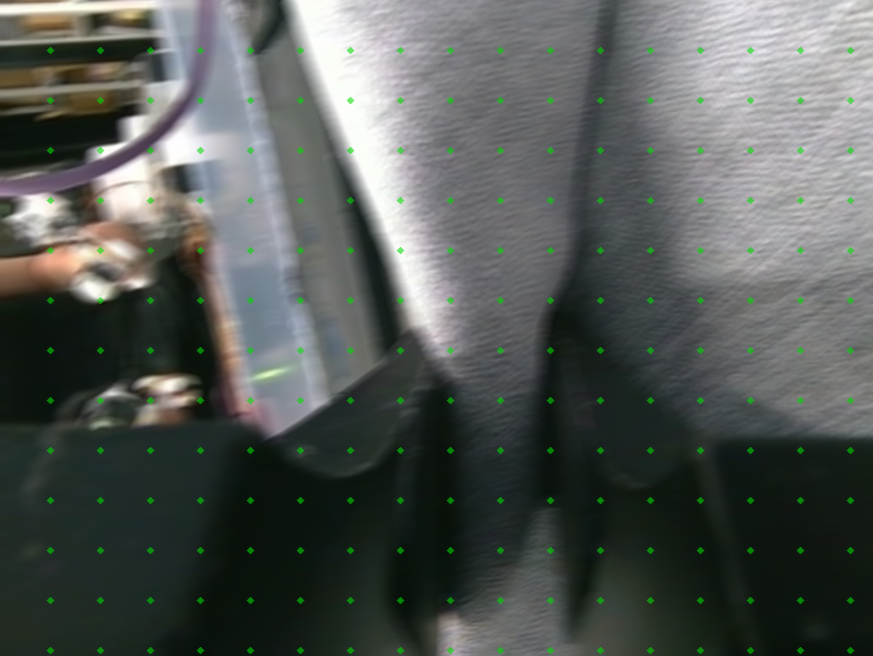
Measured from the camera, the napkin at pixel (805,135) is 9.0 centimetres away.
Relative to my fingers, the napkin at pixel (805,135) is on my right.
